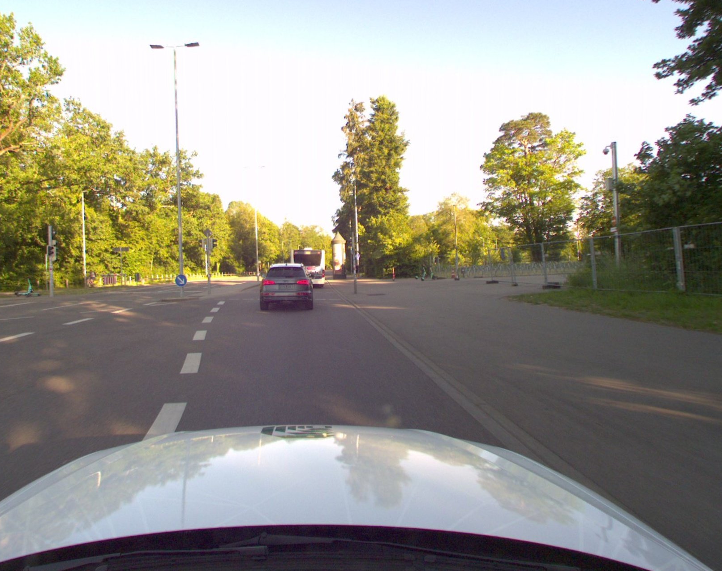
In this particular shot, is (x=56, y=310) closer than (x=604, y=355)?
No

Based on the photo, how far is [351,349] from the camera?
25.2 feet

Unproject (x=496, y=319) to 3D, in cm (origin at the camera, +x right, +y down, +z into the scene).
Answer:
(298, 75, 1080)

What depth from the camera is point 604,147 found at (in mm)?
19409

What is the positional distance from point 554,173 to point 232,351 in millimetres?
60317

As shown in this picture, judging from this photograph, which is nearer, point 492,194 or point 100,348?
point 100,348

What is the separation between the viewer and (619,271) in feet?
52.8

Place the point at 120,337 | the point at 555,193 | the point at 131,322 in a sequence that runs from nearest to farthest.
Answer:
the point at 120,337 → the point at 131,322 → the point at 555,193

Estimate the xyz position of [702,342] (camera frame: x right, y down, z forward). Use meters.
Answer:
(4.92, 0.79, 7.43)

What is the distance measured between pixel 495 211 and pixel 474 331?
6478 cm

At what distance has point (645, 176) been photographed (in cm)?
1510

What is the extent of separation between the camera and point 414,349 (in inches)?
305

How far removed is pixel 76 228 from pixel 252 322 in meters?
34.1

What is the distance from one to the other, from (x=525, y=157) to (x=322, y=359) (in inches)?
2386

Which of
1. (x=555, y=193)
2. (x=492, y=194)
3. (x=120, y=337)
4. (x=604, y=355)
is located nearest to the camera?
(x=604, y=355)

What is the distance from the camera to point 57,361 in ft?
20.8

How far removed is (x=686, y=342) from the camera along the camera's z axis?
7.44m

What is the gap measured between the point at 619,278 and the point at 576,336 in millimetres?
9190

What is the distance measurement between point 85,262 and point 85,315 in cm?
3925

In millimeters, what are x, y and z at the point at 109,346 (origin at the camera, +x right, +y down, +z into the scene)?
(-4775, 1143, 7589)

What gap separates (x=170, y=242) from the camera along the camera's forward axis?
62590 millimetres

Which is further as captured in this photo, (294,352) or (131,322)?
(131,322)

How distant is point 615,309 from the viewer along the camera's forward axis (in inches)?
450
